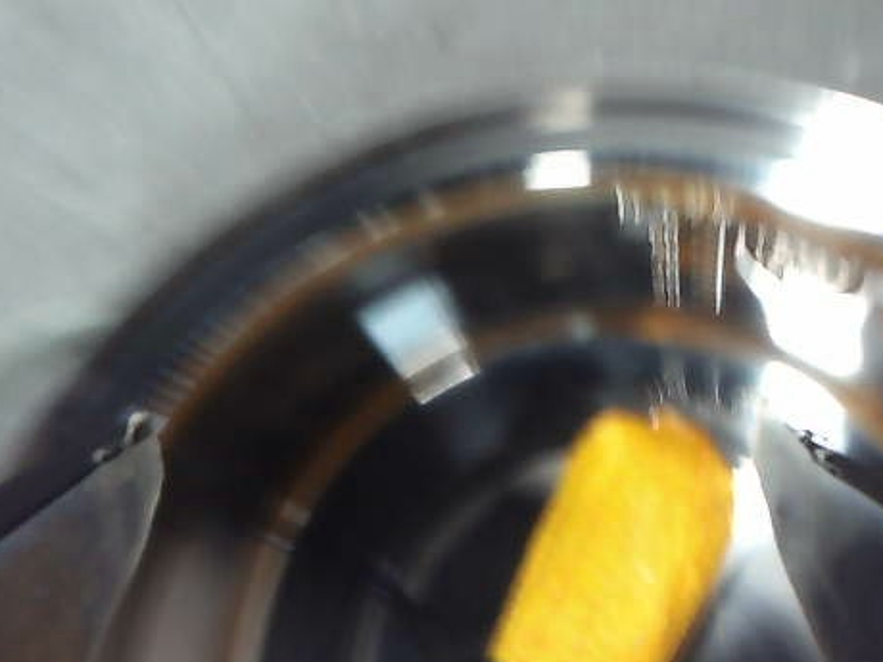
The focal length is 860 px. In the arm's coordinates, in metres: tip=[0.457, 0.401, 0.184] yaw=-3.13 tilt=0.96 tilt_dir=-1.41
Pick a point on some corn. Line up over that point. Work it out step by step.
Corn: pixel (626, 549)
Going straight down, the gripper lands at: (528, 570)
Gap right in the picture ≈ 0.023 m
Gap up in the picture ≈ 0.002 m
Picture right, in the arm's axes = (cos(yaw), sin(yaw)) = (cos(-3.13), sin(-3.13)) = (-1.000, -0.012)
Picture up, in the arm's axes = (-sin(yaw), cos(yaw)) = (0.012, -1.000)
Move = gap right × picture right + gap up × picture up = 0.023 × (-1.000, -0.012) + 0.002 × (0.012, -1.000) = (-0.023, -0.002) m
Goal = tip + move = (0.457, 0.401) + (-0.023, -0.002) = (0.434, 0.399) m
Length of the move = √((-0.023)² + (-0.002)²) = 0.023 m
Lined up to begin with (within 0.02 m)? 0.023 ≥ 0.02, so no
